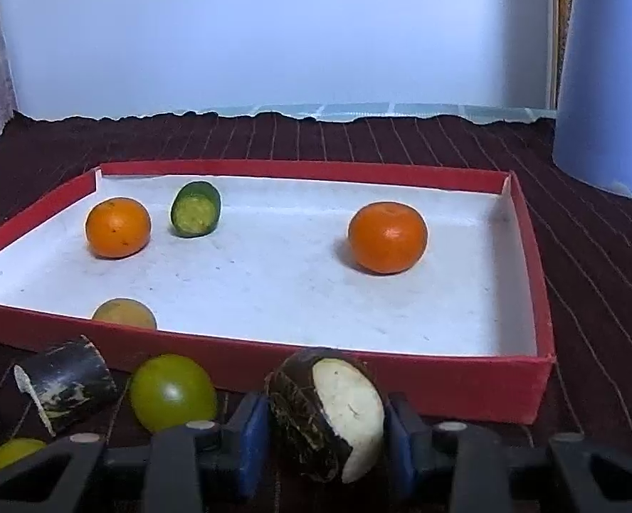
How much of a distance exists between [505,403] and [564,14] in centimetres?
65.5

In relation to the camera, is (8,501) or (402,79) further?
(402,79)

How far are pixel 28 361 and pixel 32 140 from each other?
22.79 inches

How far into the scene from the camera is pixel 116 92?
1031 mm

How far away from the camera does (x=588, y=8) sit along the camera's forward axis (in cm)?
35.3

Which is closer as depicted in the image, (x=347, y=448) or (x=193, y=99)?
(x=347, y=448)

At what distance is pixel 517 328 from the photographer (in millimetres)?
224

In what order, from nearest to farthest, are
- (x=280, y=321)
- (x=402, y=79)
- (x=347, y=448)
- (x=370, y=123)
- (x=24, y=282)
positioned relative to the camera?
(x=347, y=448) < (x=280, y=321) < (x=24, y=282) < (x=370, y=123) < (x=402, y=79)

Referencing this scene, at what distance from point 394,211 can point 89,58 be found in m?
0.990

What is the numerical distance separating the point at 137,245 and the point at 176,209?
34mm

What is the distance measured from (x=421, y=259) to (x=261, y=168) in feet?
0.438

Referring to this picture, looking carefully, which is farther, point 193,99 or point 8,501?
point 193,99

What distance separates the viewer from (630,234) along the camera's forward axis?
0.308 meters

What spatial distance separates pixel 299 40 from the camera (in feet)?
2.871

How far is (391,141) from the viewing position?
0.498 metres

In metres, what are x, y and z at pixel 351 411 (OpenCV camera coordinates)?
(0.008, 0.036, 0.120)

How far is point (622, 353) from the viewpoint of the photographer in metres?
0.209

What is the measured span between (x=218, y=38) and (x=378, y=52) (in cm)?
30.0

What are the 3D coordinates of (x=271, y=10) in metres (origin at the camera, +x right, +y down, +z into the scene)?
(-0.079, -0.434, 0.861)

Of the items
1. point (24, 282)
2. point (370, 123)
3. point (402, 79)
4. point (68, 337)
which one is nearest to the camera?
point (68, 337)

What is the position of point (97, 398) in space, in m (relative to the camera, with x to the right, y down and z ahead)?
(-0.088, 0.056, 0.195)

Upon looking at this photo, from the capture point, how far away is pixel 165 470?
76 mm

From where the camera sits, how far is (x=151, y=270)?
0.305 metres
